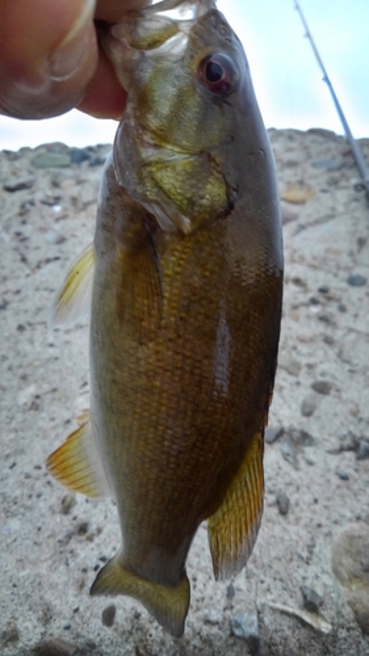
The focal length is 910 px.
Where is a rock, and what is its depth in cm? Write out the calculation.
Pixel: (247, 629)
Opposite edges: (238, 613), (256, 652)
Size in the image = √((256 - 238)² + (652 - 613)²) = 43 px
Real size ≈ 3.0 cm
Depth = focal length × real size / size in the image = 910 × 3.0 / 43 = 63.5 cm
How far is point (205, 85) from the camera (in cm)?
48.3
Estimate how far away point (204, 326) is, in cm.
46.4
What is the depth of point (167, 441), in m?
0.481
